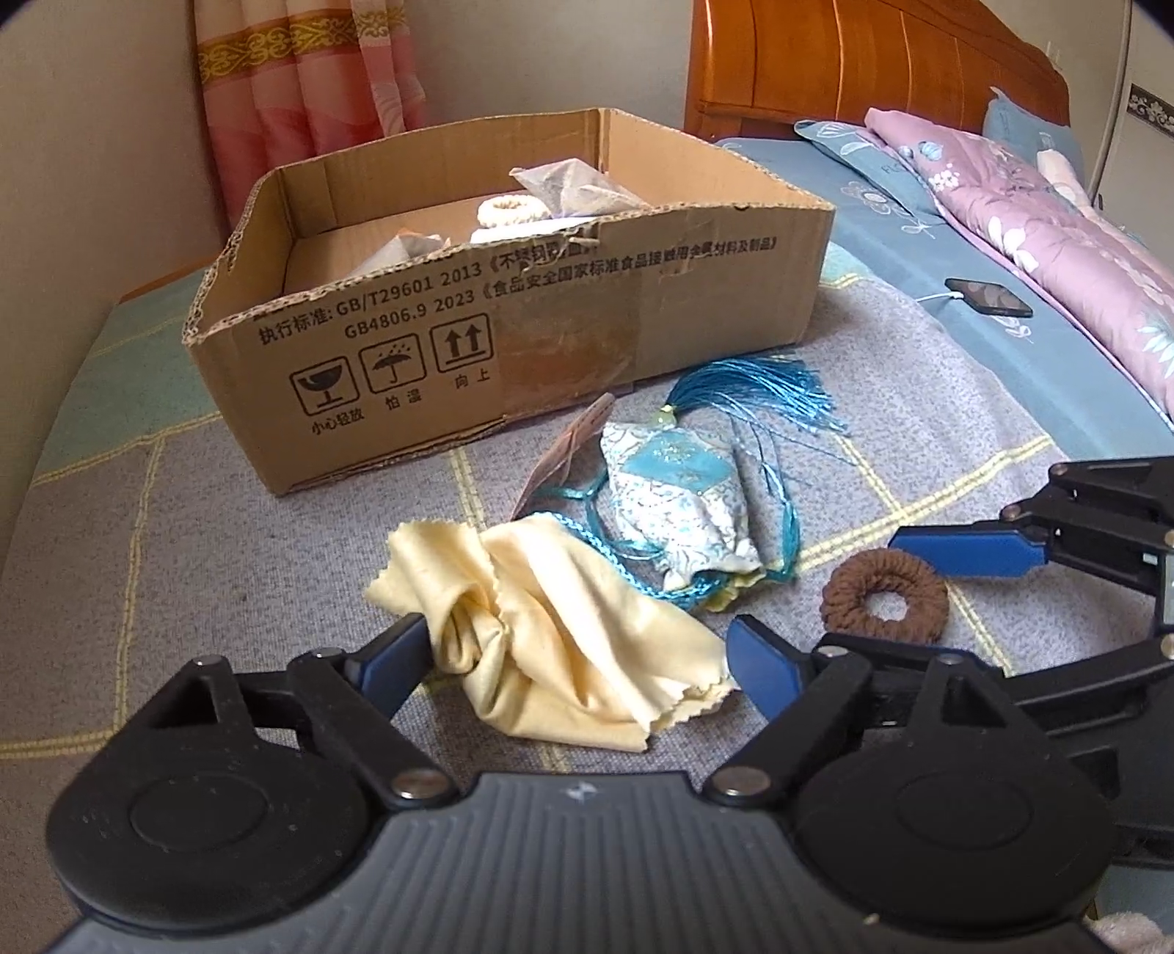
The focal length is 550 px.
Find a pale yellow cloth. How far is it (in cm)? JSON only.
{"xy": [560, 654], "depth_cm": 13.4}
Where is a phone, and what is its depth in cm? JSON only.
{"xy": [984, 296], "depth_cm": 56.1}
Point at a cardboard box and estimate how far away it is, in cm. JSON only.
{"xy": [328, 376], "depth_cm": 16.2}
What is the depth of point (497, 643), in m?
0.134
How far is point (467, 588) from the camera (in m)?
0.136
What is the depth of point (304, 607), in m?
0.163
